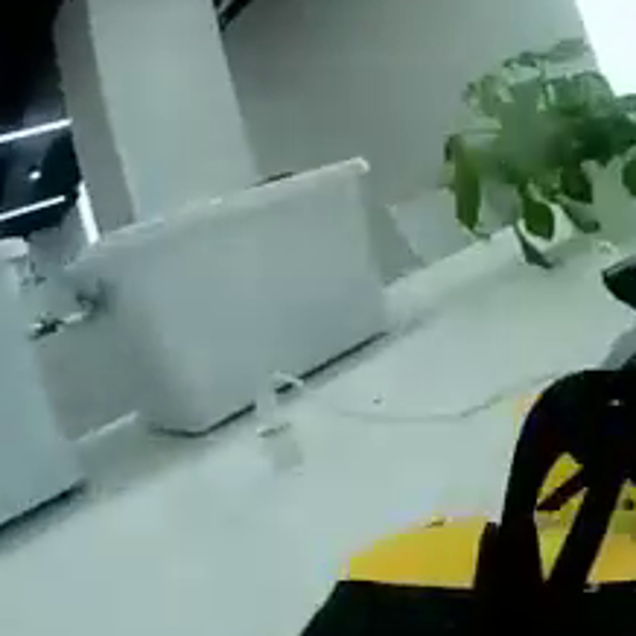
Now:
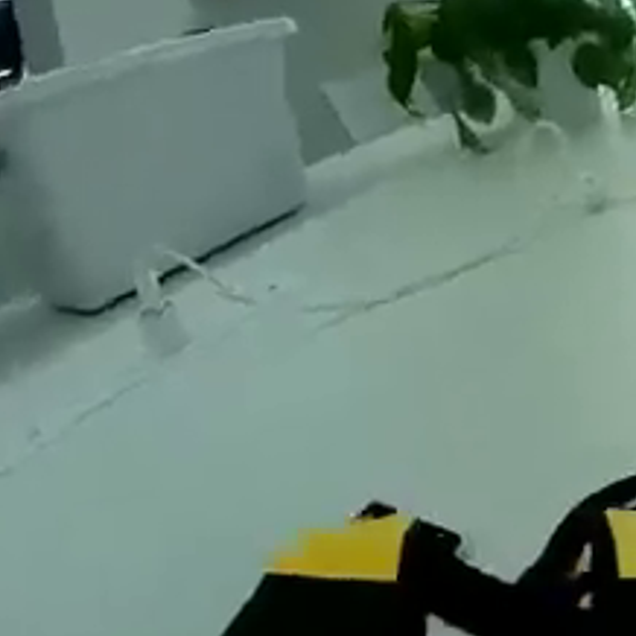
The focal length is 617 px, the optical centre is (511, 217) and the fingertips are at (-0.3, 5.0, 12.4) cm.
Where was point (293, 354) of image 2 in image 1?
[408, 456]
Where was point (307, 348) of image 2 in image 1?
[420, 450]
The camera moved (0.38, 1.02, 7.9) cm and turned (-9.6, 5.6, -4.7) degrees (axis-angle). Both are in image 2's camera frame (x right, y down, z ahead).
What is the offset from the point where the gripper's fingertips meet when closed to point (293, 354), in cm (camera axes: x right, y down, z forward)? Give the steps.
Same point in image 1: (408, 456)
Lens distortion: too large to triangulate
Depth ≈ 34.7 cm
Right of the camera ≈ -13.1 cm
Down from the camera ≈ 8.2 cm
From the fingertips = (right, down, depth) − fingertips = (-13.1, 8.2, 34.7) − (-0.3, 5.0, 12.4) = (-12.8, 3.2, 22.3) cm
Would the fingertips close on that exact spot? no
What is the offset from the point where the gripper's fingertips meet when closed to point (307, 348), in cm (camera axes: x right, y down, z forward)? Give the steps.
Same point in image 1: (420, 450)
Lens distortion: significant, but it mostly cancels in the depth
Corrected for the turn = (420, 450) rotated by (9.6, -5.6, 4.7) degrees = (349, 331)
Shift in x = 349 − 307 = 42 px
Pixels from centre = 349 − 511 = -162 px
Depth = (focal length × move right − pixels from centre × move ahead) / shift = (617 × 0.38 − (-162) × 7.9) / 42 = (234.46 − (-1279.8)) / 42 = 1514.26 / 42 = 36.1 cm
Right of the camera ≈ -12.6 cm
Down from the camera ≈ 8.1 cm
From the fingertips = (right, down, depth) − fingertips = (-12.6, 8.1, 36.1) − (-0.3, 5.0, 12.4) = (-12.3, 3.1, 23.7) cm
Would the fingertips close on that exact spot? no
